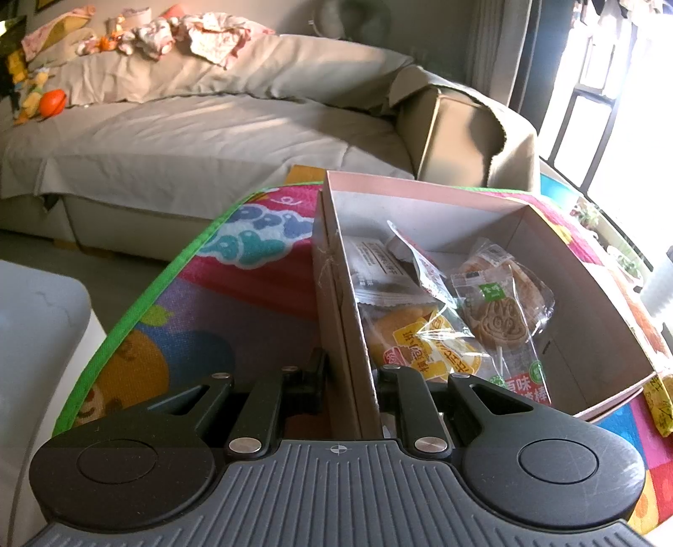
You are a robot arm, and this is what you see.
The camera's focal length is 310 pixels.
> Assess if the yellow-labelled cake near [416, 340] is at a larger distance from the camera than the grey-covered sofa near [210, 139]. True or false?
false
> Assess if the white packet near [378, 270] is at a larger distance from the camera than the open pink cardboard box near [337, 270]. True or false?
true
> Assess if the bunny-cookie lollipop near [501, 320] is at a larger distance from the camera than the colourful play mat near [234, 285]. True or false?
false
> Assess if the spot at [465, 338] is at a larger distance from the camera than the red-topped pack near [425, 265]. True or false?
false
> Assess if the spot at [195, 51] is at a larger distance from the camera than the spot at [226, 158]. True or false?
true
